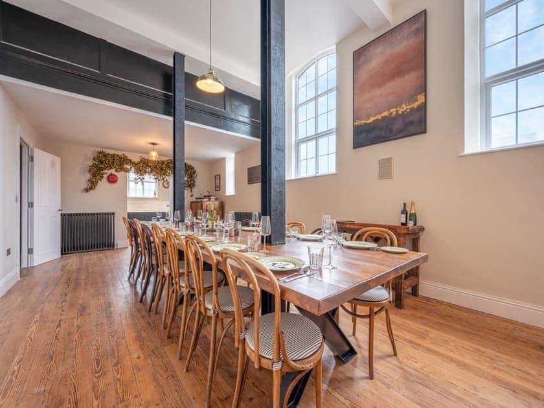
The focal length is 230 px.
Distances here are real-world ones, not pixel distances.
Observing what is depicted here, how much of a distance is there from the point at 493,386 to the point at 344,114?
3.31m

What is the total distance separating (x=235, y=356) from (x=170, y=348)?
1.66 feet

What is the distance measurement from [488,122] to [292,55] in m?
3.13

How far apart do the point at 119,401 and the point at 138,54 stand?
14.6ft

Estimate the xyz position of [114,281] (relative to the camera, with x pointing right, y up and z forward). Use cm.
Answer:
(-224, -110, 331)

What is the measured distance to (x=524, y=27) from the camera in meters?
2.27

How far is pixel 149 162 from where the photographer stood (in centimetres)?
628

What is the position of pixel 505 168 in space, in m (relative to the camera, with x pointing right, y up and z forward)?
(2.21, 0.34, 2.20)

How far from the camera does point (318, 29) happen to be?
3.49 metres

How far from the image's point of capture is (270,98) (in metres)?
1.92

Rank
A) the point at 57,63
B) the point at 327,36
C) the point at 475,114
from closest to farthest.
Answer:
the point at 475,114 < the point at 57,63 < the point at 327,36

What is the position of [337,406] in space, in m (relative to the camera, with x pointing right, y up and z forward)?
(0.35, -1.07, 1.23)

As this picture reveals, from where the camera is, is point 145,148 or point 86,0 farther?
point 145,148

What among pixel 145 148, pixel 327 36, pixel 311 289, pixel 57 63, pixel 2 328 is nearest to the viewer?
pixel 311 289

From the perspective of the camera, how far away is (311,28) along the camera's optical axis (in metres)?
3.50

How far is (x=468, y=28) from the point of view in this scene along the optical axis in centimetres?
246

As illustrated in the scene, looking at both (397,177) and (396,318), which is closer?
(396,318)

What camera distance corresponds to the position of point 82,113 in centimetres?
366

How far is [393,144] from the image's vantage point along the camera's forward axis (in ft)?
9.89

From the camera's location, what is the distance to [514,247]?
217cm

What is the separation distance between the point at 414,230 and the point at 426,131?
3.89 ft

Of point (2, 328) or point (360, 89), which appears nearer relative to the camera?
point (2, 328)

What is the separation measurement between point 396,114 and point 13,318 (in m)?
4.66
